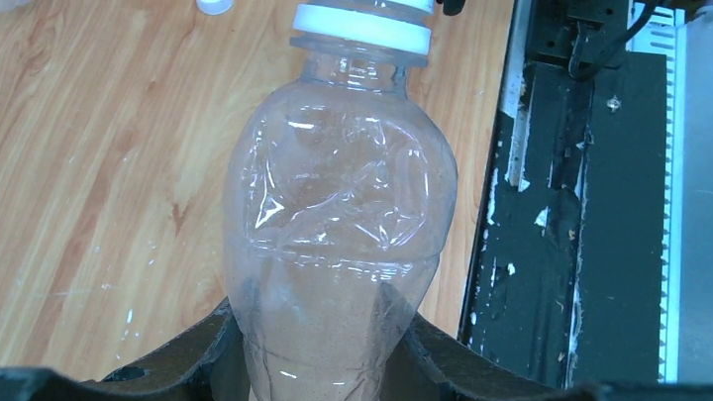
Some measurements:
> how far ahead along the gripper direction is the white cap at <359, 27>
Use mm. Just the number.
7
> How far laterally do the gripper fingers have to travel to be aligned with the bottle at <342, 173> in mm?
6 to the right
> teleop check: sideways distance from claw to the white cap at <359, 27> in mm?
9 to the right
